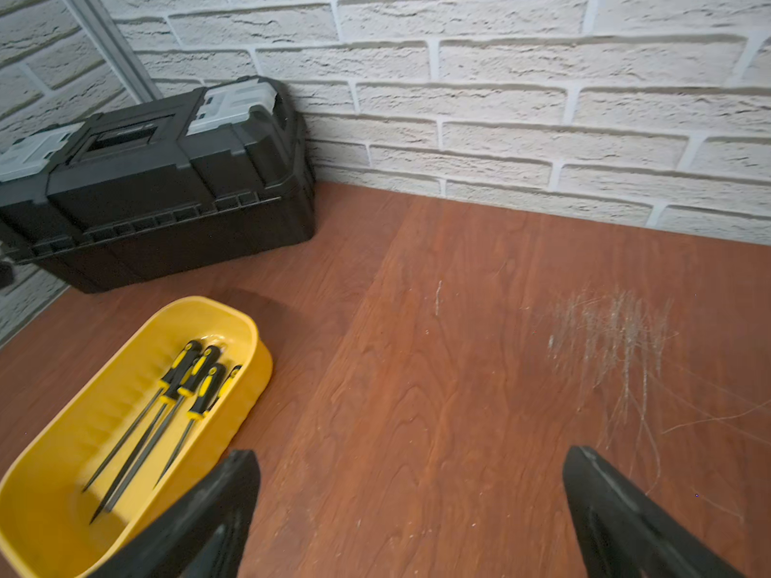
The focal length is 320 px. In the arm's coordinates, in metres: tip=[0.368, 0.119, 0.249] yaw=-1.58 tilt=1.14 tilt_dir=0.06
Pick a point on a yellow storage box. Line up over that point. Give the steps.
Yellow storage box: pixel (47, 540)
Going straight down, the gripper lands at: (452, 532)
Offset right in the picture ≈ -0.367 m
Offset up in the picture ≈ -0.010 m
Picture right, in the arm's axes = (cos(yaw), sin(yaw)) = (cos(-1.58), sin(-1.58)) = (-0.009, -1.000)
Picture up, in the arm's axes = (-sin(yaw), cos(yaw)) = (1.000, -0.009)
Move = offset right * picture right + offset up * picture up = -0.367 * (-0.009, -1.000) + (-0.010) * (1.000, -0.009) = (-0.007, 0.367) m
New position = tip + move = (0.368, 0.119) + (-0.007, 0.367) = (0.361, 0.486) m
Distance to move = sqrt((-0.007)^2 + 0.367^2) = 0.367 m
Lined up already (within 0.02 m)? 0.367 >= 0.02, so no
